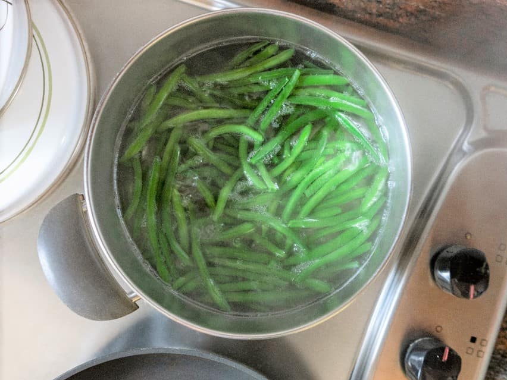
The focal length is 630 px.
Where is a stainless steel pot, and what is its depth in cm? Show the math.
Pixel: (97, 220)
Edges: (56, 291), (371, 65)
Apparent span = sqrt((371 - 56)^2 + (291 - 65)^2) = 388 px
True span: about 26.9 cm
Distance from the camera = focal length * true span / apparent span = 630 * 26.9 / 388 = 43.7 cm
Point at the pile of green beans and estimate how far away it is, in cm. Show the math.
Pixel: (253, 178)
Edges: (122, 150), (384, 207)
Apparent span = sqrt((384 - 122)^2 + (207 - 150)^2) = 268 px
True span: about 19.7 cm
Distance from the camera = focal length * true span / apparent span = 630 * 19.7 / 268 = 46.3 cm
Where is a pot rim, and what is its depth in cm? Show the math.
Pixel: (112, 257)
Edges: (93, 236), (400, 112)
Apparent span = sqrt((400 - 93)^2 + (236 - 112)^2) = 331 px
True span: about 22.1 cm
Distance from the camera = focal length * true span / apparent span = 630 * 22.1 / 331 = 42.1 cm
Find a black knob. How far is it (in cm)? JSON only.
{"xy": [432, 366], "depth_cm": 44.2}
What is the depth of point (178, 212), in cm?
46.2
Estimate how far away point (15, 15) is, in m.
0.394
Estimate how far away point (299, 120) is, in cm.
46.3
